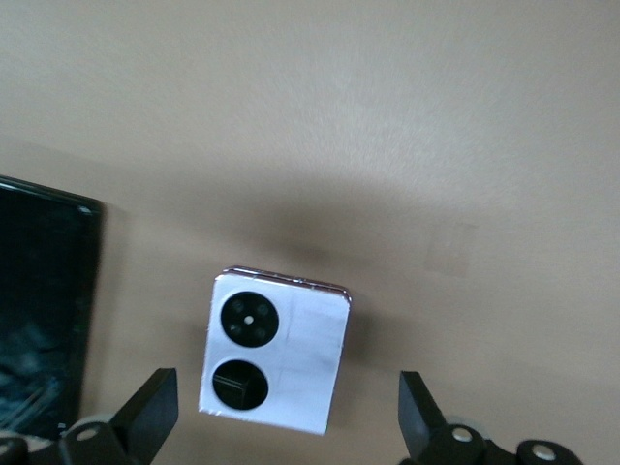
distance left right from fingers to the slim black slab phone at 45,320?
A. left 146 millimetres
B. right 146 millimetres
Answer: A
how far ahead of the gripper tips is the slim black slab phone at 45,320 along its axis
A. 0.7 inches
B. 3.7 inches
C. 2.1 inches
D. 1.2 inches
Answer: C
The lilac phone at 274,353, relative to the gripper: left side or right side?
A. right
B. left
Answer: B
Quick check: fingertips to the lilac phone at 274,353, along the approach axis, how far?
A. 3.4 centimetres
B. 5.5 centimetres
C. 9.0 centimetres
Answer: A
